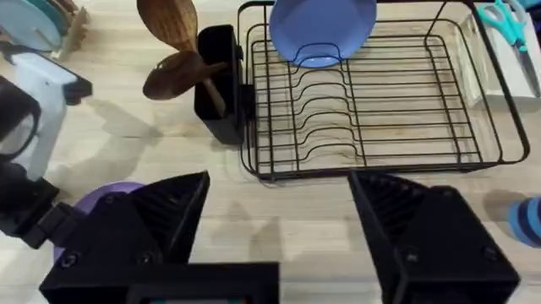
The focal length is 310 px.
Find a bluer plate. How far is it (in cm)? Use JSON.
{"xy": [321, 30], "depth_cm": 53.1}
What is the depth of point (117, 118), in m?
0.531
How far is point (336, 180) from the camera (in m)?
0.495
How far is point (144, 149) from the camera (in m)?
0.511
